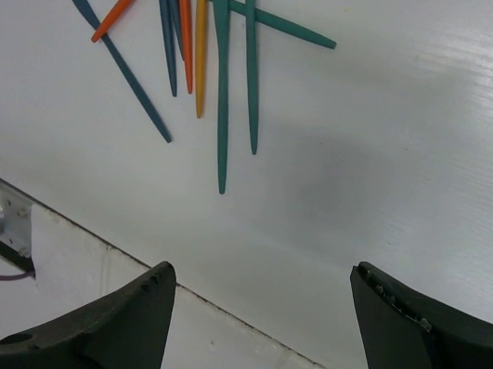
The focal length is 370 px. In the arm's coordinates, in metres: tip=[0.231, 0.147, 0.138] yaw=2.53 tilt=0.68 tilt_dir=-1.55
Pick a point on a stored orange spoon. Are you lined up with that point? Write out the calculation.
Stored orange spoon: at (103, 31)
Going straight down, the gripper lands at: (351, 186)
Error right in the picture ≈ -0.227 m
Error up in the picture ≈ 0.124 m
Picture right, in the arm's axes = (cos(yaw), sin(yaw)) = (cos(2.53), sin(2.53)) = (-0.819, 0.574)
Picture up, in the arm's axes = (-sin(yaw), cos(yaw)) = (-0.574, -0.819)
Move = error right × picture right + error up × picture up = -0.227 × (-0.819, 0.574) + 0.124 × (-0.574, -0.819) = (0.115, -0.232) m
Goal = tip + move = (0.231, 0.147) + (0.115, -0.232) = (0.346, -0.085) m
Length of the move = √(0.115² + (-0.232)²) = 0.259 m
Lined up (within 0.02 m)? 0.259 ≥ 0.02, so no
